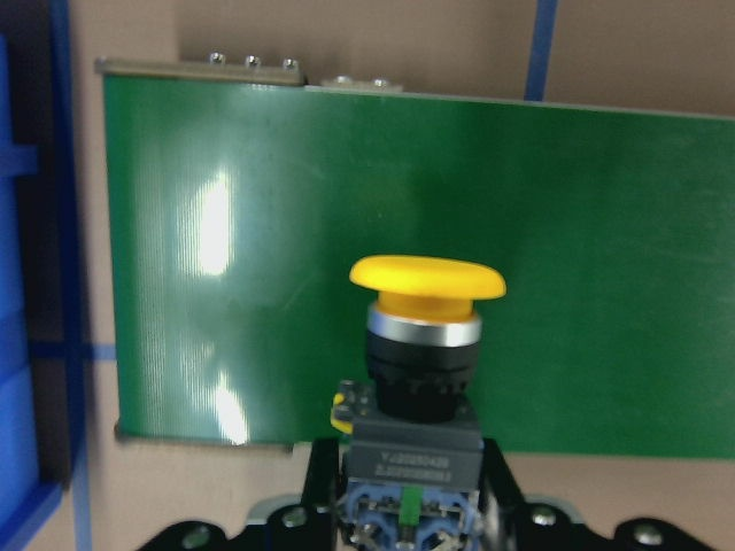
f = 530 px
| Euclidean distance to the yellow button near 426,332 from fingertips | 0.051 meters |
